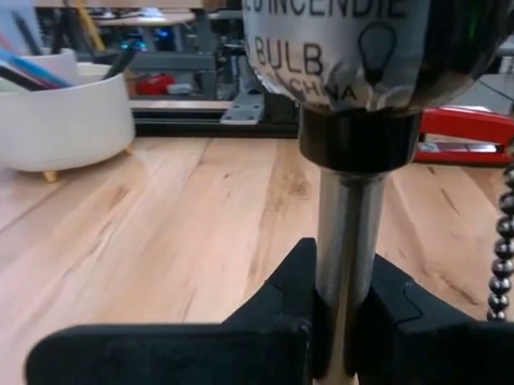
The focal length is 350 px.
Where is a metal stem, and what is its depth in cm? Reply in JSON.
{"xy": [349, 190], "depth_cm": 6.3}
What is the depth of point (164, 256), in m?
0.287
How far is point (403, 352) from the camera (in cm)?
5.7
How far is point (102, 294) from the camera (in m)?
0.246
